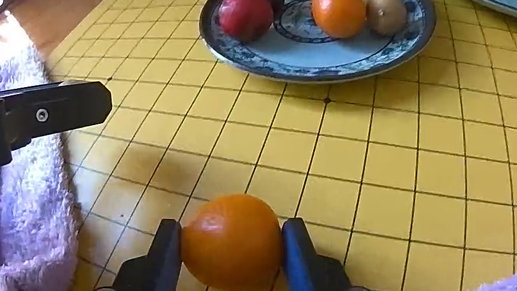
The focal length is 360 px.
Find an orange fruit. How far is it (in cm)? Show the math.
Pixel: (231, 243)
Edge pixels: (222, 196), (239, 288)
Apparent size = √((239 - 222)² + (288 - 196)²) = 94 px
True size ≈ 3.1 cm
Distance = focal length · true size / apparent size = 360 · 3.1 / 94 = 11.9 cm
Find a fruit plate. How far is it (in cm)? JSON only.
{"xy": [292, 50], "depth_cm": 20.0}
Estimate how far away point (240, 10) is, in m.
0.19
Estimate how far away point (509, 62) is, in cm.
16.5
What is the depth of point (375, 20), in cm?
18.2
